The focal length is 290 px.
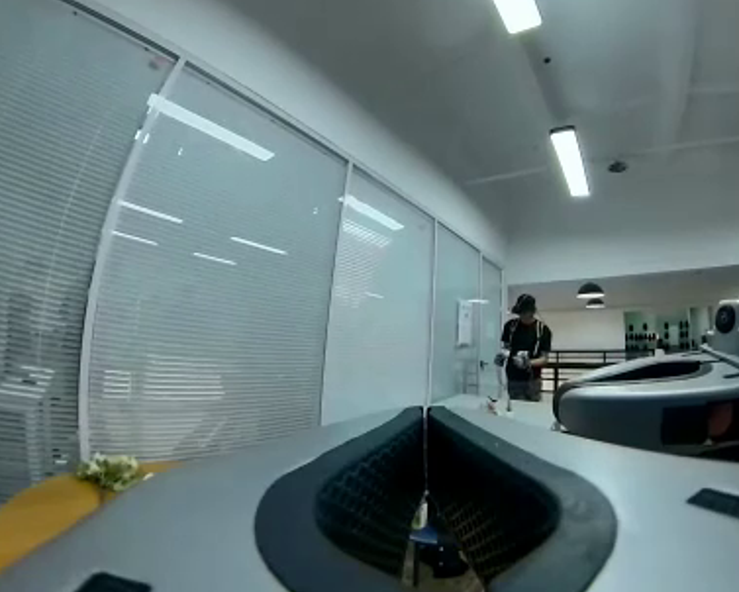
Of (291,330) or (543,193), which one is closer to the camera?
(291,330)

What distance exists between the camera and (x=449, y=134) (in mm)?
3142

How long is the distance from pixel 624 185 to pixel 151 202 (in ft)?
17.55

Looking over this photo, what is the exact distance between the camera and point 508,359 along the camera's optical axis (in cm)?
279.2

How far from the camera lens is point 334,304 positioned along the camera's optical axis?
1825 millimetres

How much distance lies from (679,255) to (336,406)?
4.68 metres

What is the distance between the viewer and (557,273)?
3.91 metres

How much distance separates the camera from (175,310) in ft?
3.94

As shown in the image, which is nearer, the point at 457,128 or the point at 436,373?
the point at 436,373

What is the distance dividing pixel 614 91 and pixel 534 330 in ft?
9.16

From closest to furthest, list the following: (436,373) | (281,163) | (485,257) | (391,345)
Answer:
(281,163), (391,345), (436,373), (485,257)

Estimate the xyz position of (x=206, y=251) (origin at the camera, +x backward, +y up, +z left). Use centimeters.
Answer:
(-130.1, 19.1, 75.0)

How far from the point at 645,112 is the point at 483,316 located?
3259 millimetres

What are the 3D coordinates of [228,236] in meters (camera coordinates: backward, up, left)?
(-1.376, 0.277, 0.684)

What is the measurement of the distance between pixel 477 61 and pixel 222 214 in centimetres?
258.1

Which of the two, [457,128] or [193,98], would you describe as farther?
[457,128]

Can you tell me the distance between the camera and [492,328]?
12.578 ft

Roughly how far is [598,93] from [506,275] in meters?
2.93

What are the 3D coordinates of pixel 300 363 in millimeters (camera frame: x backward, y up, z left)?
(-1646, -375, 382)

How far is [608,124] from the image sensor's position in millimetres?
2485

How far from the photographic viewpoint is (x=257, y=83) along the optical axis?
55.80 inches

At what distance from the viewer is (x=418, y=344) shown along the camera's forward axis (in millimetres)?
2464

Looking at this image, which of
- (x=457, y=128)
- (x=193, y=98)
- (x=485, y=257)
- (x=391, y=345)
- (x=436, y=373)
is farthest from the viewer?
(x=485, y=257)
